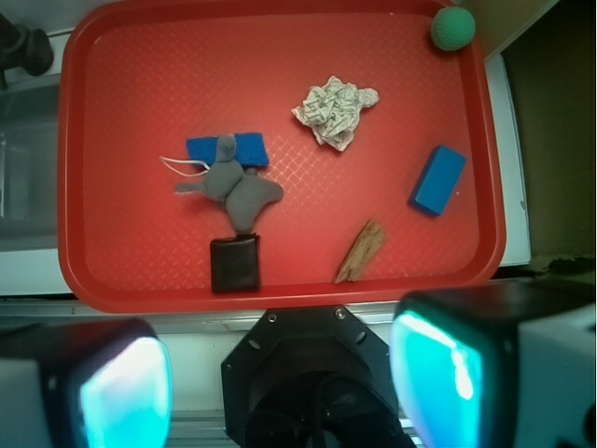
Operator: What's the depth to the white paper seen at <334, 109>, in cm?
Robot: Maybe 26.9 centimeters.
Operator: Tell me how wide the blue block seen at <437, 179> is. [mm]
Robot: Close to 34 millimeters.
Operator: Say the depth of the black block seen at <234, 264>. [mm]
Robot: It's about 262 millimeters away.
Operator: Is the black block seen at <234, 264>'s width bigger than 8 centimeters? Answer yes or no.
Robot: No.
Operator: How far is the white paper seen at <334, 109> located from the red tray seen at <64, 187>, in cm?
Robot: That's roughly 25.1 centimeters.
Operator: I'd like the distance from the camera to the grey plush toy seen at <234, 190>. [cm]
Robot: 25.7 centimeters from the camera.
